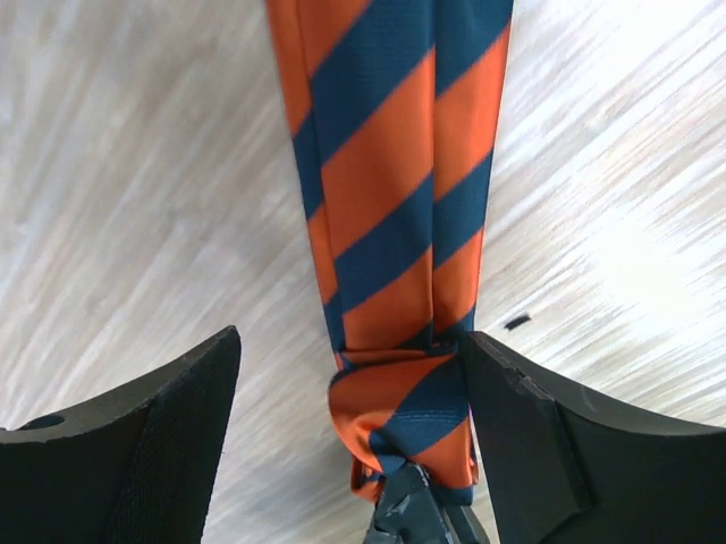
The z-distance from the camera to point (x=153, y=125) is 13.2 cm.
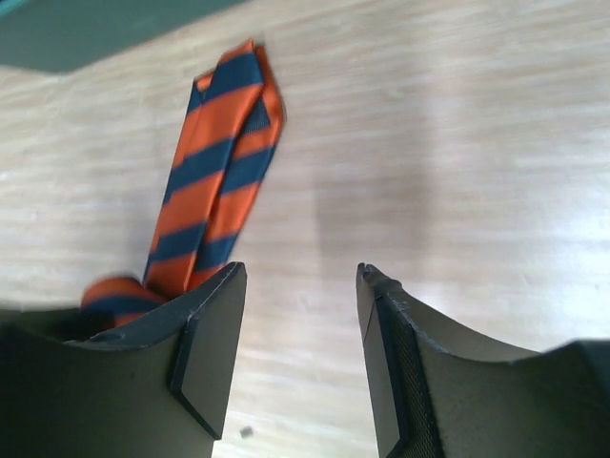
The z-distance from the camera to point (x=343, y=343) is 22.1 cm.
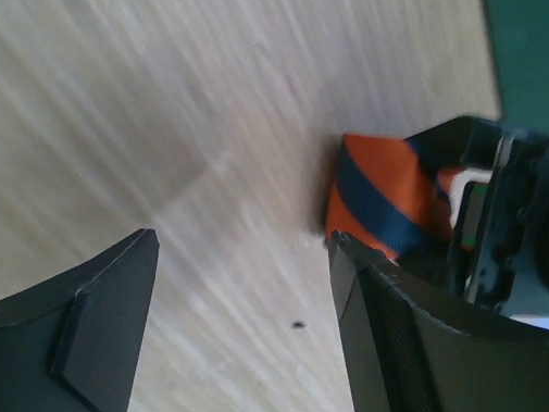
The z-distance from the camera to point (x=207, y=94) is 17.3 cm.
